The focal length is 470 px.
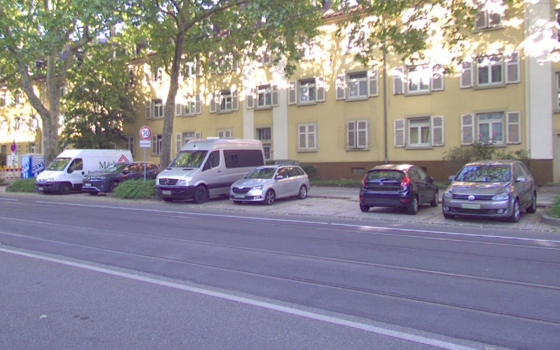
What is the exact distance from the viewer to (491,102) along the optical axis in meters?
25.5

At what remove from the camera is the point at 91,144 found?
34.9 meters

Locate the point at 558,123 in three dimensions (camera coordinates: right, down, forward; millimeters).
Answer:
(12874, -2406, 23974)

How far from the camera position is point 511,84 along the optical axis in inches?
984

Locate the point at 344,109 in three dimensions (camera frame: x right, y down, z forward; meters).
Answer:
(3.89, -3.91, 29.39)

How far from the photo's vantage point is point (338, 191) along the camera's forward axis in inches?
924

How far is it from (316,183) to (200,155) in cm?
785

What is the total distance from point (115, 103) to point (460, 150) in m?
24.9

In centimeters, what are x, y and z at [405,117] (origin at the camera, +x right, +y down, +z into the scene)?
(698, -321, 2757)

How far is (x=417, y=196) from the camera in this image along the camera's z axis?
15.0 meters

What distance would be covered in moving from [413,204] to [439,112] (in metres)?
13.5

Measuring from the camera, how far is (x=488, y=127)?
25.9 meters

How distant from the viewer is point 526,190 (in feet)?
45.0

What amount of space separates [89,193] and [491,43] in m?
21.6

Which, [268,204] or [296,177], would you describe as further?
[296,177]

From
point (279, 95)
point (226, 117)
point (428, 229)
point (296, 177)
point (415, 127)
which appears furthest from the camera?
point (226, 117)

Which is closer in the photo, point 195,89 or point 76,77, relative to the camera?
point 195,89

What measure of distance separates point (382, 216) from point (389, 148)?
14341 millimetres

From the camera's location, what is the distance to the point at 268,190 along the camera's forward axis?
691 inches

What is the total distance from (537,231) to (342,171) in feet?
58.9

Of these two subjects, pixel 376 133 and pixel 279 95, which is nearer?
pixel 376 133

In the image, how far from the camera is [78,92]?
35.1m

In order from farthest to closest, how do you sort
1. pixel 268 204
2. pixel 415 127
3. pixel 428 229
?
pixel 415 127
pixel 268 204
pixel 428 229
